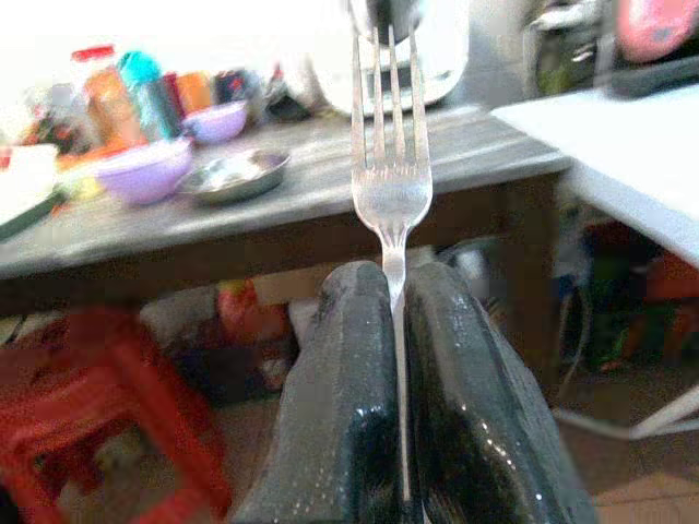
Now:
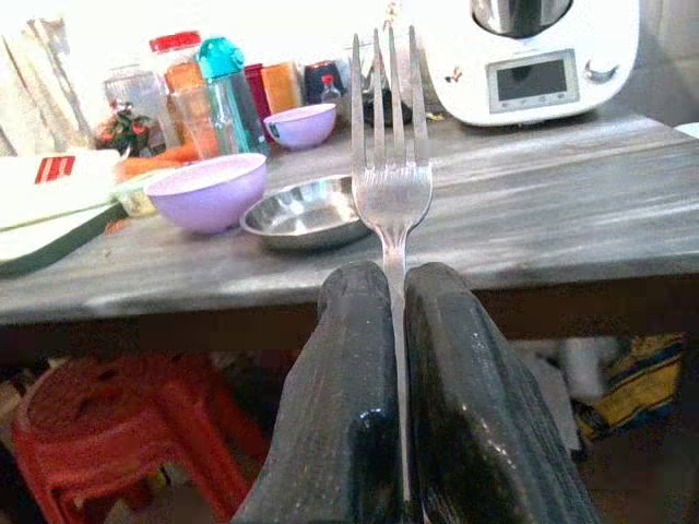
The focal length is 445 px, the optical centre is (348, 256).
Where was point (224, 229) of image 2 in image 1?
[159, 199]
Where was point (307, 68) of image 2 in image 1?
[216, 77]
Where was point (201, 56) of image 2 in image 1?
[122, 66]
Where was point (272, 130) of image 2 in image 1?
[190, 128]
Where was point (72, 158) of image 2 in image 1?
[8, 155]
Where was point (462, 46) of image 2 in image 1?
[340, 56]
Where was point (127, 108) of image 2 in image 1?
[48, 116]
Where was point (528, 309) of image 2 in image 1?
hidden
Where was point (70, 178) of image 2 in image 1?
[10, 171]
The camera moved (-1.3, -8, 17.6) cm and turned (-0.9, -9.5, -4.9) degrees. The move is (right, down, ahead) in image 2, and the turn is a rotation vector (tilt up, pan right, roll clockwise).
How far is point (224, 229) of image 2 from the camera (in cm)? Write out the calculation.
Match in image 1: (159, 199)
Lens distortion: small
Corrected for the turn = (159, 199) rotated by (0.9, 9.5, 4.9) degrees = (246, 183)
Parallax in y = 183 - 229 = -46 px
Pixels from centre = 183 - 256 = -73 px
Depth = (focal length * move down - pixels from centre * move ahead) / parallax = (445 * (-8) - (-73) * 17.6) / (-46) = (-3560 - (-1284.8)) / (-46) = -2275.2 / (-46) = 49.5 cm
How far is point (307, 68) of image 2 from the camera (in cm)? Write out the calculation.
Match in image 1: (216, 77)
Lens distortion: small
Corrected for the turn = (216, 77) rotated by (0.9, 9.5, 4.9) degrees = (308, 67)
Parallax in x = 308 - 307 = 1 px, too small to triangulate
Depth by eye: about 89.0 cm
